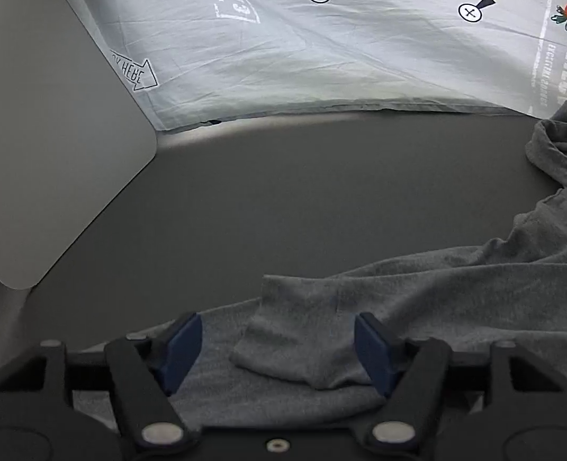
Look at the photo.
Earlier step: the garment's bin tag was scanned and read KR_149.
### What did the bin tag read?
The bin tag read KR_149.

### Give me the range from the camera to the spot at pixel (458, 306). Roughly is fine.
11 inches

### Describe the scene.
A piece of grey fabric lies loosely spread on a dark grey surface, with the black gripper's two blue-tipped fingers in front of it. A pale, wrinkled sheet with printed markings runs across the top. A plain grey panel with a rounded corner is at the upper left.

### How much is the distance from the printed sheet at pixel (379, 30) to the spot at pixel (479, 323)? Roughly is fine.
15 inches

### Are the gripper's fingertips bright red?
No, the fingertips are dark blue.

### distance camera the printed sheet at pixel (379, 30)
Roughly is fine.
18 inches

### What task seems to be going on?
Handling grey fabric, perhaps folding it

